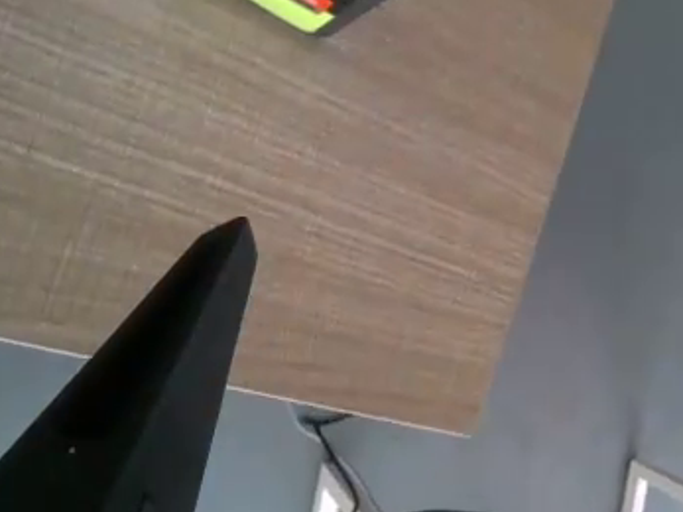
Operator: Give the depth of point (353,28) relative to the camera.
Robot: approx. 0.279 m
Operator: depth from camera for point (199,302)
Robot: approx. 0.104 m
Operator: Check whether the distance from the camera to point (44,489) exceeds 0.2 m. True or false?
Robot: false
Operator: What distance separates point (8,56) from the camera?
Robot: approx. 0.241 m
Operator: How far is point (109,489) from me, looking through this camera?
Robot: approx. 0.075 m
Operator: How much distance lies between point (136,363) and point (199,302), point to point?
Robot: approx. 0.015 m
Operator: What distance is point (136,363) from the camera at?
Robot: approx. 0.093 m
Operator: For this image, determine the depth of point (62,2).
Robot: approx. 0.245 m
